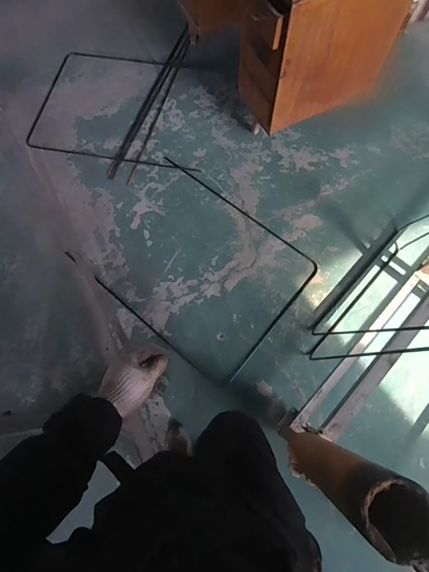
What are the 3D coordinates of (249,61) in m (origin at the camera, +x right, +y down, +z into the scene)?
(0.165, -1.062, 1.531)

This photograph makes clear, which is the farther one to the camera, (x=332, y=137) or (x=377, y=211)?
(x=332, y=137)

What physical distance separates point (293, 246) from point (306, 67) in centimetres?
78.4

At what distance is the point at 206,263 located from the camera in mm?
1583

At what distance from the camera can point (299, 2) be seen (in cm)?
112.2

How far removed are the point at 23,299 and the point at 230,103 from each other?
1594 millimetres

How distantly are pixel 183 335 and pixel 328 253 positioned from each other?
2.644ft

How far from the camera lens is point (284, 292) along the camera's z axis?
5.050 feet

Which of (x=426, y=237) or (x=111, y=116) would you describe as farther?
(x=111, y=116)

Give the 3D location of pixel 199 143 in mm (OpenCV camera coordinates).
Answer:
(-88, -813, 1847)

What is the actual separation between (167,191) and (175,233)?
25.5cm

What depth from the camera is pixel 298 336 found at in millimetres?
1458

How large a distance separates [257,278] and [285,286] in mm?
140

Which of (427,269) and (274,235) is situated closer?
(427,269)

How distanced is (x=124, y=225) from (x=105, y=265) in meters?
0.23

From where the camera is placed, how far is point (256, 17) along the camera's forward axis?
4.212 ft

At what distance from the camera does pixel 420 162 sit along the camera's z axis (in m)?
1.77

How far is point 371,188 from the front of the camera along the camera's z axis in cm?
172.9

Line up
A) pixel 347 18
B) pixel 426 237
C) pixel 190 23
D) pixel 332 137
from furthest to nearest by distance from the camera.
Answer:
pixel 190 23 → pixel 332 137 → pixel 426 237 → pixel 347 18

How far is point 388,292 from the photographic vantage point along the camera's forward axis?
59.06 inches

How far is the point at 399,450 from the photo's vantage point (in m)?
1.30

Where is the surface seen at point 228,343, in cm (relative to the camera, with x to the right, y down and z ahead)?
(6.1, 26.0, 146.0)

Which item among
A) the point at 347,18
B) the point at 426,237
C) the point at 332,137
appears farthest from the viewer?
the point at 332,137
